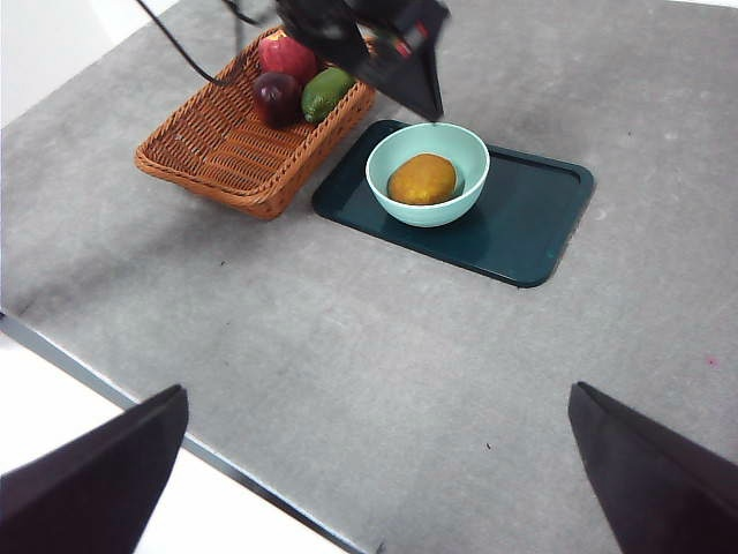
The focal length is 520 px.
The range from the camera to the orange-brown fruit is 51.1cm.
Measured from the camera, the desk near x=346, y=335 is 47.2cm away.
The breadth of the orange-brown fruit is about 6.7cm.
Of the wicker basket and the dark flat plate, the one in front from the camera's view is the dark flat plate.
